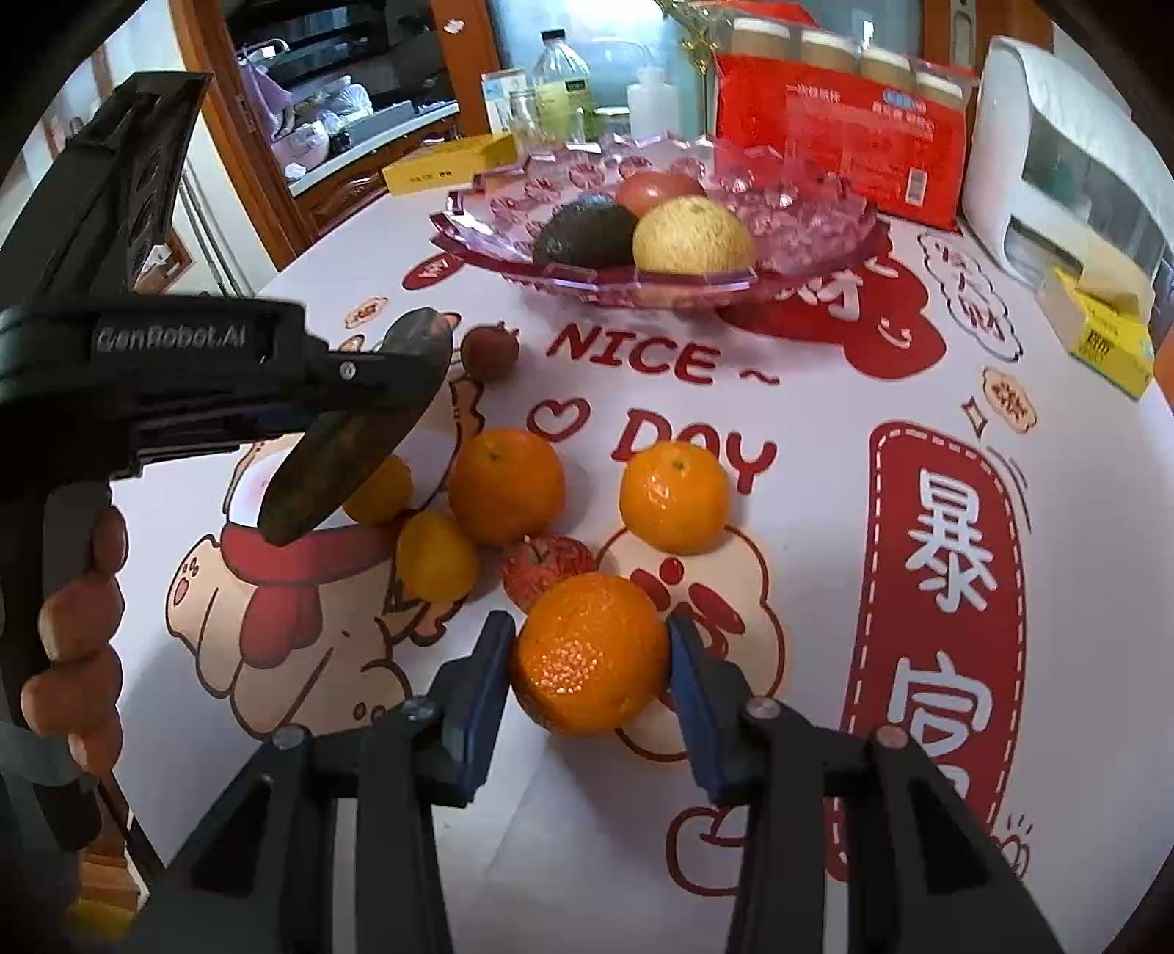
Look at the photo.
From this vantage point, how far off is the lychee?
Answer:
215 mm
Please determine how far apart the lemon at (x=437, y=555) and the large orange at (x=591, y=654) are.
Answer:
76 mm
Please work out how wide the large orange is.
Answer:
40 mm
